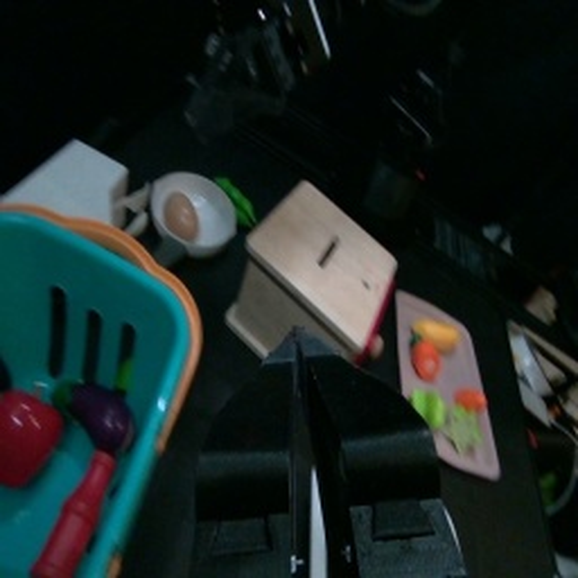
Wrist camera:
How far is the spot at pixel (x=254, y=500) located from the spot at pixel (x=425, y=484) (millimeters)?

Just about 35 mm.

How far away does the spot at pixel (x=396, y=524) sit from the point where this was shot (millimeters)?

Estimated at 70 mm.

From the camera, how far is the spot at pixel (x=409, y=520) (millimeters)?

Approximately 71 mm.

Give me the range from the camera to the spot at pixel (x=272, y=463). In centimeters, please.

I'd say 7 cm.

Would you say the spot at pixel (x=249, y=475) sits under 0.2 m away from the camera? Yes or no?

yes

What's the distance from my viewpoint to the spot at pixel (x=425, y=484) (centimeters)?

I'd say 7 cm.

